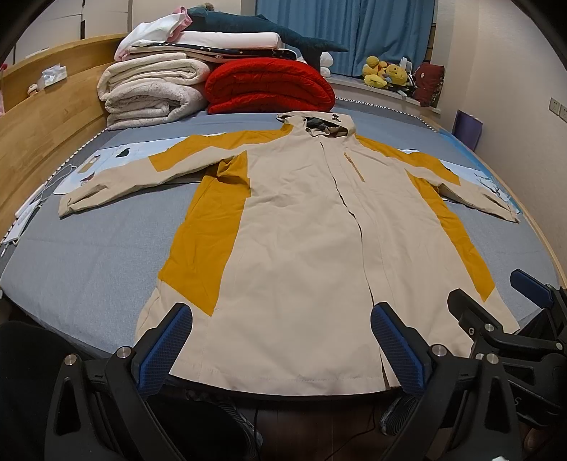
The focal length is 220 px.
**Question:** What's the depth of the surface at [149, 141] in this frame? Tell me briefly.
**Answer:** The estimated depth of the surface at [149, 141] from the camera is 0.679 m.

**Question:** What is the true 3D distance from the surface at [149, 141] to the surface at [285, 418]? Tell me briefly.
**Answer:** The 3D distance between the surface at [149, 141] and the surface at [285, 418] comes to 0.995 m.

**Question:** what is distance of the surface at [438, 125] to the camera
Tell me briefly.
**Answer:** The surface at [438, 125] appears at a camera distance of 1.105 m.

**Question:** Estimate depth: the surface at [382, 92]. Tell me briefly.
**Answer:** Measured from the camera, the surface at [382, 92] is 1.199 m away.

